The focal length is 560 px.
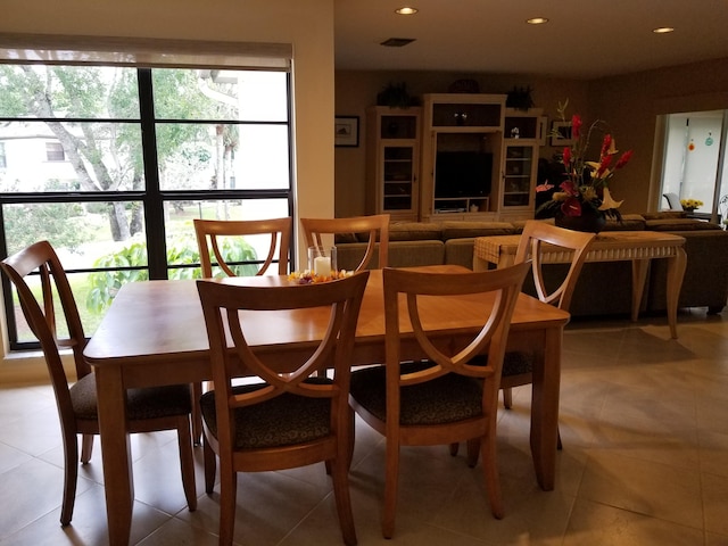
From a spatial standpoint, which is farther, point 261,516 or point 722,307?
point 722,307

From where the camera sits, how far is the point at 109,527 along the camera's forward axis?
1.71 meters

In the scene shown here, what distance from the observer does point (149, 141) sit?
3324 millimetres

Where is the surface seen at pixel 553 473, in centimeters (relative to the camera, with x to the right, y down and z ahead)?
(72, 76, 212)

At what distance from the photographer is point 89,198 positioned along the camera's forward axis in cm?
331

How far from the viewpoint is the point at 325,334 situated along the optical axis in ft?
5.37

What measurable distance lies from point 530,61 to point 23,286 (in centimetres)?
575

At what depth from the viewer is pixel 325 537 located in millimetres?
1867

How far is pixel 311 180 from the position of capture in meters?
3.42

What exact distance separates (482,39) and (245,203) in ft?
8.90

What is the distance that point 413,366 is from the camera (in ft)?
7.38

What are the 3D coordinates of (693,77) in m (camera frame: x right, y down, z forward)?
(3.60, -2.13, 6.09)

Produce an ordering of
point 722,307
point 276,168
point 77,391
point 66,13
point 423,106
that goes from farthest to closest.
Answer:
point 423,106
point 722,307
point 276,168
point 66,13
point 77,391

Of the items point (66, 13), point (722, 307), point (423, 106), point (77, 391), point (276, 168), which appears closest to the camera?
point (77, 391)

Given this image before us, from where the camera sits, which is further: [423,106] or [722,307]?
[423,106]

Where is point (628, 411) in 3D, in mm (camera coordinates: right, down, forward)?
(1336, 698, 2814)

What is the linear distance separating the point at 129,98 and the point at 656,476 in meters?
3.32

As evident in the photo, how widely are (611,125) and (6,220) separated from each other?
6.85 m

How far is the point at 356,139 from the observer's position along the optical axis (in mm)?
6938

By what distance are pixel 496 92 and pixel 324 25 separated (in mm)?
4454

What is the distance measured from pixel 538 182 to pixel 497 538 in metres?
6.17

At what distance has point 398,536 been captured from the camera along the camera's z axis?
6.15 feet

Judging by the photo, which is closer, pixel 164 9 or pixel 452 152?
pixel 164 9
